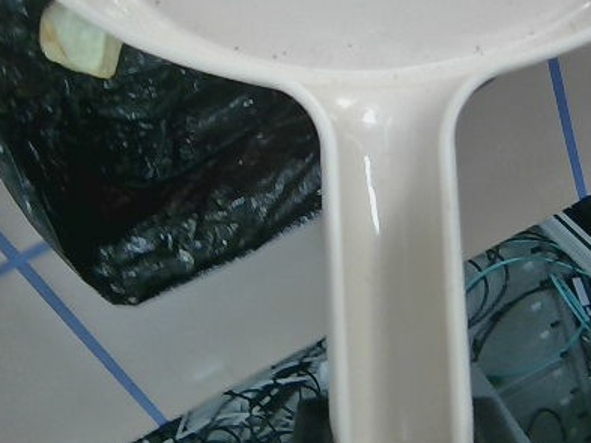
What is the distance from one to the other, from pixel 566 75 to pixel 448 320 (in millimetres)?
544

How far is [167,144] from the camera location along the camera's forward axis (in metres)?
0.52

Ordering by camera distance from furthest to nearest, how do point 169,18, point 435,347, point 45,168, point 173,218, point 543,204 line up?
point 543,204 > point 173,218 > point 45,168 > point 169,18 > point 435,347

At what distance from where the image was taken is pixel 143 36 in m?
0.16

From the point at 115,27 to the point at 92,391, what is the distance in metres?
0.57

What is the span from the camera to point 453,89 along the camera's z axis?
0.15 metres

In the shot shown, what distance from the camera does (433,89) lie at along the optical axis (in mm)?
152

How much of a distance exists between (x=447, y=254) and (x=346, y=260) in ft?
0.07

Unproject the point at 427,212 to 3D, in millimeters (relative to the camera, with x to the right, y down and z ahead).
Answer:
(28, -2, 146)

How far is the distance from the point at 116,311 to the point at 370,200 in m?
0.52

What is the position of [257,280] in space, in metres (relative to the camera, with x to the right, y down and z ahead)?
(-0.034, 0.054, 0.649)

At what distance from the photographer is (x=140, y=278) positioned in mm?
527

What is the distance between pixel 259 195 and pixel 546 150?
11.64 inches

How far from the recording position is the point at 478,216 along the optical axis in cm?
67.2

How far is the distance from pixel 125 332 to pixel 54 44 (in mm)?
288

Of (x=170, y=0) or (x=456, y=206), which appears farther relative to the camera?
(x=170, y=0)

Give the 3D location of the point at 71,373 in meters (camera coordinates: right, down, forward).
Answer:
(-0.201, 0.137, 0.654)

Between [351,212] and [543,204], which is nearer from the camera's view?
[351,212]

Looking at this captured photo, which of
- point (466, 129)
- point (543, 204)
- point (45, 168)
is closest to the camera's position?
point (45, 168)

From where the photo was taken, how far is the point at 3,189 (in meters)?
0.55

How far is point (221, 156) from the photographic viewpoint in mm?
525

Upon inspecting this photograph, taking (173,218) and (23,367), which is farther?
(23,367)

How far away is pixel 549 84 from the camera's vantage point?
0.62m
